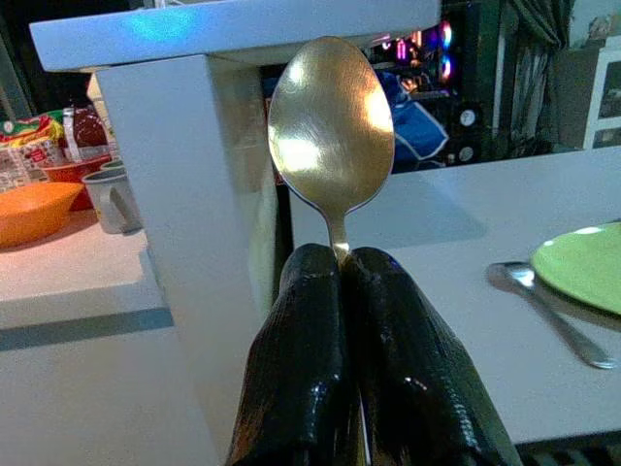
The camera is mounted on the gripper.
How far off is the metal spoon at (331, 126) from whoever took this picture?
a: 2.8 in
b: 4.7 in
b: 4.7 in

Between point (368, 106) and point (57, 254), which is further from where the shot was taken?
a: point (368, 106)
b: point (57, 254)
b: point (57, 254)

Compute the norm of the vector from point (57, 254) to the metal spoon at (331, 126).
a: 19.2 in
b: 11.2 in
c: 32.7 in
a: 19.2 in

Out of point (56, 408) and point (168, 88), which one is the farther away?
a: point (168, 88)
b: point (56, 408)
b: point (56, 408)

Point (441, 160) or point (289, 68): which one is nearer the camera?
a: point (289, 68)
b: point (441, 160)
a: point (289, 68)

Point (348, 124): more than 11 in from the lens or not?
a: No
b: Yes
a: No

